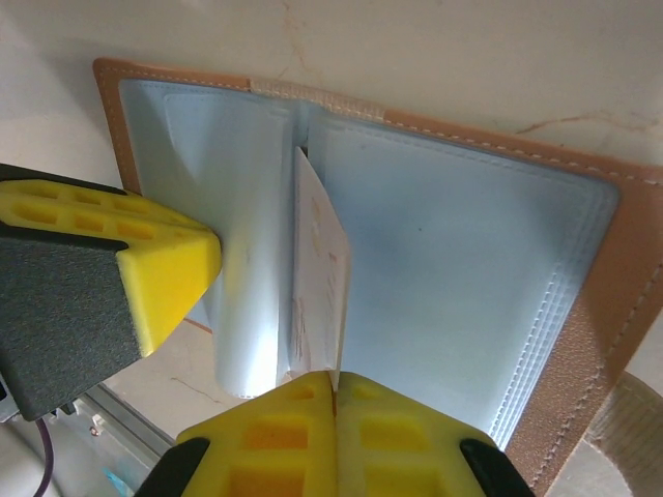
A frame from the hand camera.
Guess how far the surface at x=239, y=382 is from the lens. Use cm. Leave out the unit.
Answer:
16
Order the surface at x=35, y=442 and the surface at x=106, y=479 by distance to the camera: which is closest?
Answer:
surface at x=106, y=479
Tell me the distance from the camera to the surface at x=501, y=268. Use cm. Leave out the unit.
Answer:
9
